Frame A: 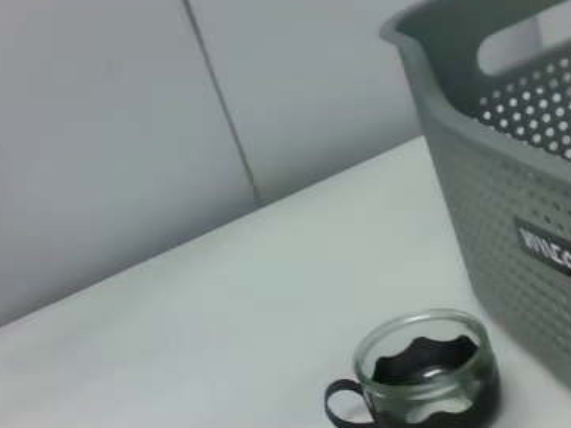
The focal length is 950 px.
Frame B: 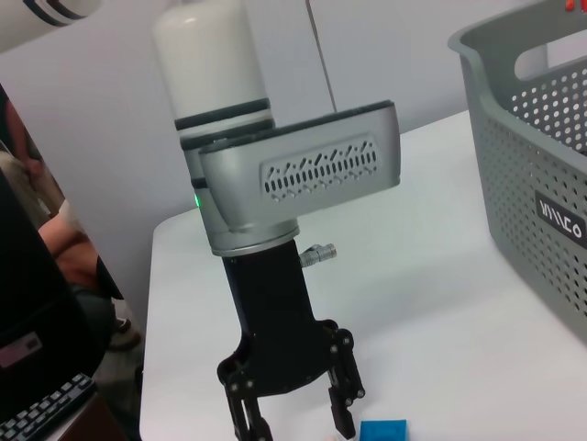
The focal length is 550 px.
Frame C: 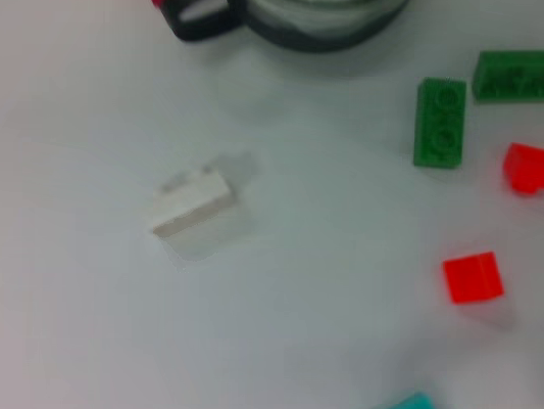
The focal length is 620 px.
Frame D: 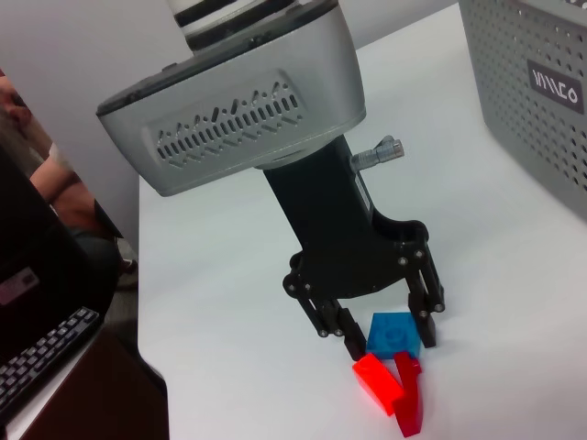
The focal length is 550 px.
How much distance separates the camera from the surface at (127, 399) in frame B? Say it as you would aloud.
Sixty inches
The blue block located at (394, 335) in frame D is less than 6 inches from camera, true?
No
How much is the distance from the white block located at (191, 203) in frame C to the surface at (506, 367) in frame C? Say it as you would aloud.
Five inches
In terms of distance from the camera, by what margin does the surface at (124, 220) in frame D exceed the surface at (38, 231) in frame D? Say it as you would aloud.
Seven inches
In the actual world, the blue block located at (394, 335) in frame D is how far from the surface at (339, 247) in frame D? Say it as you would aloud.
Four inches
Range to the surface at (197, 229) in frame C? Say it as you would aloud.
Nine inches
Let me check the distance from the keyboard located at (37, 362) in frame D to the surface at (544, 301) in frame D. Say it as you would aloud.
Twenty-seven inches
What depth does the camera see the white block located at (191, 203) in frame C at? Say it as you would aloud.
Nine inches
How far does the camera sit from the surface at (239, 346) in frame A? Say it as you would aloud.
Twenty-seven inches
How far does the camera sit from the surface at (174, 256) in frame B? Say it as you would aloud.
Twenty-seven inches
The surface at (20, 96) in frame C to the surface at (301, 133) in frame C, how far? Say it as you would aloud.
Four inches
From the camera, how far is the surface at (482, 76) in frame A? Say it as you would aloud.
Twenty-four inches
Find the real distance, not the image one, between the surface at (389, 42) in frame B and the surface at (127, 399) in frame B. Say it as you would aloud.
Forty-seven inches
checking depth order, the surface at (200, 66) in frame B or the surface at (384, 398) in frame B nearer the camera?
The surface at (200, 66) in frame B
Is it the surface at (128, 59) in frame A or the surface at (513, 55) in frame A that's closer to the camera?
The surface at (128, 59) in frame A
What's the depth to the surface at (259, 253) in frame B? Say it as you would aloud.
Thirteen inches
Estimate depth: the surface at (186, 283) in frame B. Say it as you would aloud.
Twenty-five inches
